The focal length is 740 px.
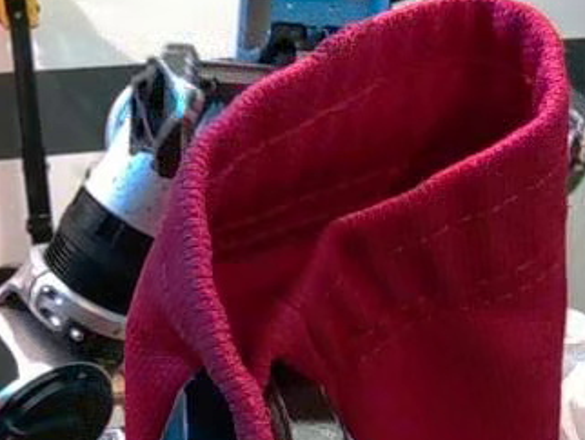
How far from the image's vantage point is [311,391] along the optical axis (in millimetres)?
84

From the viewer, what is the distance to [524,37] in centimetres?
11.0

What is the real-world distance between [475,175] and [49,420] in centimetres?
26.1

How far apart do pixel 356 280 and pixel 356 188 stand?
0.061ft

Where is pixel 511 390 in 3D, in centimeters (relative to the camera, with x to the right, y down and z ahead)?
(3.3, 2.6, 11.5)

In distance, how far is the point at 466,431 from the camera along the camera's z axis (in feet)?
0.383

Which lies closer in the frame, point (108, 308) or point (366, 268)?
point (366, 268)

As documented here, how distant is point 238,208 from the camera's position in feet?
0.329

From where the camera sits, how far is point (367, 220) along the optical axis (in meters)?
0.106

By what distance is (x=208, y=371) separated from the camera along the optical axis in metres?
0.083

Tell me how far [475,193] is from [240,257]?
34 millimetres

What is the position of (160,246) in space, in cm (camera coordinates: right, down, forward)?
(-1.7, 0.3, 9.3)

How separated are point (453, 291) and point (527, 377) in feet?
0.063

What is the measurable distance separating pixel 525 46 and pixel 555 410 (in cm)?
5.6

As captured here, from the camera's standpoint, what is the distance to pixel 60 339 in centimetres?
31.5

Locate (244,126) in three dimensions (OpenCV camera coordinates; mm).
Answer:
(-7, -12, 96)

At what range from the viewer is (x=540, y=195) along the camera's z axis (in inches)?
4.35

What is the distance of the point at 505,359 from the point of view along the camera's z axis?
0.372 feet

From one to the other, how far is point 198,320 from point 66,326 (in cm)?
25.0

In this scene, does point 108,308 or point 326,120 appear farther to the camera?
point 108,308
